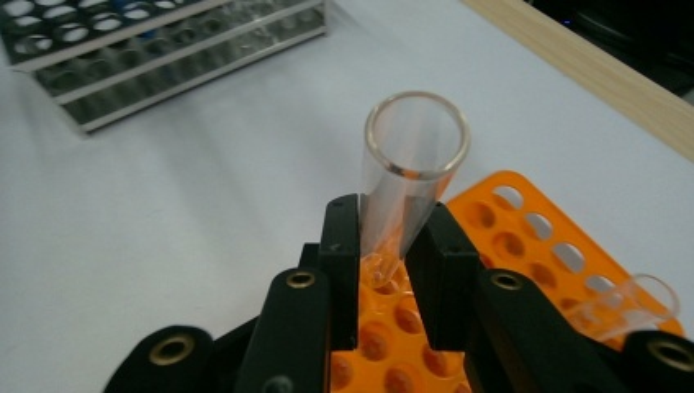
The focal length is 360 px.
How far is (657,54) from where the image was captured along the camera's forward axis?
4.274ft

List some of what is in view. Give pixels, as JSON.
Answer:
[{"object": "glass tube", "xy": [410, 172]}]

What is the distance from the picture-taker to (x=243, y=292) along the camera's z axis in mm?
227

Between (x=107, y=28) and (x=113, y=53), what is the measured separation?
35 millimetres

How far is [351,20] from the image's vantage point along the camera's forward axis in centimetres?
37.3

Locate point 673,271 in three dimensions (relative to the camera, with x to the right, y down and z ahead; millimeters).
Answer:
(217, 49, 234)

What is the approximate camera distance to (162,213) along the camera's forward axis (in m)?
0.26

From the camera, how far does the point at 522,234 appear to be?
196 millimetres

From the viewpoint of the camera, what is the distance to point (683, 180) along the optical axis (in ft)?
0.89

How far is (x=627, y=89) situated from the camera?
0.35 meters

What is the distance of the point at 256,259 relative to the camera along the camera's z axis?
0.24 metres

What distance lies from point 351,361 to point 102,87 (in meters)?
0.27

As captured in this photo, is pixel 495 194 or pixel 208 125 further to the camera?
pixel 208 125

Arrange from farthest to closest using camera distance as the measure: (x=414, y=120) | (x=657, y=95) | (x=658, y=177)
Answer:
1. (x=657, y=95)
2. (x=658, y=177)
3. (x=414, y=120)

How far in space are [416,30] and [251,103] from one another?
18.8cm

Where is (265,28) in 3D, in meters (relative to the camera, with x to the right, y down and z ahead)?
(-0.074, -0.153, 0.324)

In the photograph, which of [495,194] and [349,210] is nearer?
[349,210]
